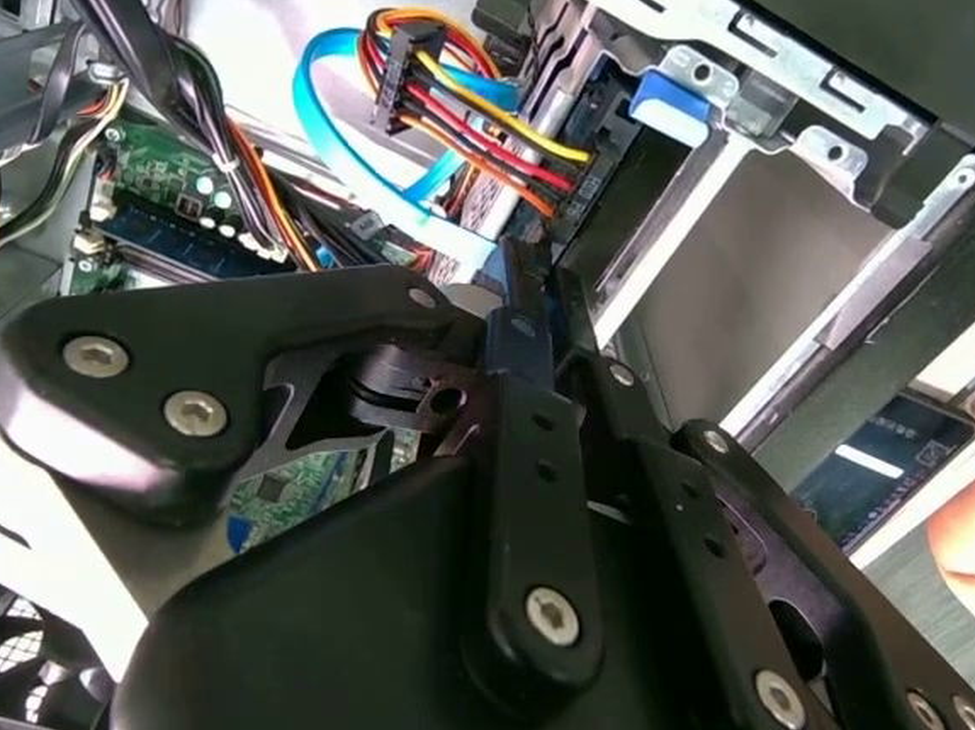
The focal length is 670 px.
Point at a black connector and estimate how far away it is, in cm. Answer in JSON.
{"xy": [413, 38], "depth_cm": 14.2}
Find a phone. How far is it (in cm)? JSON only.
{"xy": [913, 438], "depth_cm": 38.1}
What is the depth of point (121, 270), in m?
0.330
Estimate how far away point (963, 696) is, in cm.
8.4
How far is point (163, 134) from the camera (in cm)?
29.9
